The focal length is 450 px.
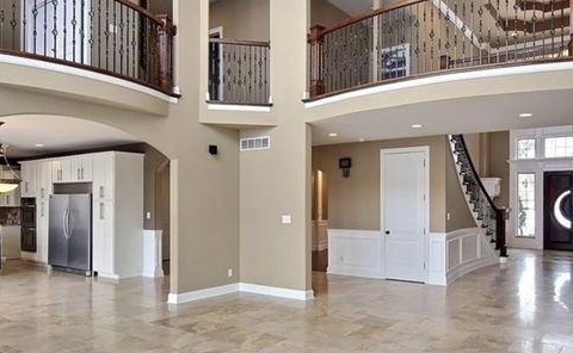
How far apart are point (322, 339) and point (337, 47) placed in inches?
178

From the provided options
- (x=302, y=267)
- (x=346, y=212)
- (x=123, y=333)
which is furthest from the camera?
(x=346, y=212)

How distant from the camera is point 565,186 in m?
12.2

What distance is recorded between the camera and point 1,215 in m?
13.3

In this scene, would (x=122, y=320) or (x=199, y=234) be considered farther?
(x=199, y=234)

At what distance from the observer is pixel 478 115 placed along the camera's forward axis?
582cm

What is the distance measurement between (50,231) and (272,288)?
5716 millimetres

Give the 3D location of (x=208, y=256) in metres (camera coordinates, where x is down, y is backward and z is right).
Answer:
(1.25, -7.08, -1.19)

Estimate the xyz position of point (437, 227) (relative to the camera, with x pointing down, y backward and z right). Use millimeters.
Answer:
(897, -7723, 2674)

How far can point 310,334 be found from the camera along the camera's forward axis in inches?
196

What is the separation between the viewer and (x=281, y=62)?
7131mm

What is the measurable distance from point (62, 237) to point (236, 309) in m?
5.35

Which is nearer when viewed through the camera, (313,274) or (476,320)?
(476,320)

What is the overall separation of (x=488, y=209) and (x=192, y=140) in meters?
7.24

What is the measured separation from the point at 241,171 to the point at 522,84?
445 centimetres

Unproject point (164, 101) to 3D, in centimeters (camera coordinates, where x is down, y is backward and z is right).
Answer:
(-104, -658, -169)

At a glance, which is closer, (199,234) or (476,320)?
(476,320)

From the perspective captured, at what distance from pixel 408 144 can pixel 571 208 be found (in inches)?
284

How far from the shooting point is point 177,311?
6198 mm

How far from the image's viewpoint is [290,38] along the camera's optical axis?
7.05 metres

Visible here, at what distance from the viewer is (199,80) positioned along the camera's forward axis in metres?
7.09

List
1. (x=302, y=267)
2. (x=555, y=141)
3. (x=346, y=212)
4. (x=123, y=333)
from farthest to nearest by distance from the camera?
(x=555, y=141) → (x=346, y=212) → (x=302, y=267) → (x=123, y=333)

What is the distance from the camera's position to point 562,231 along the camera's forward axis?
12.2 metres
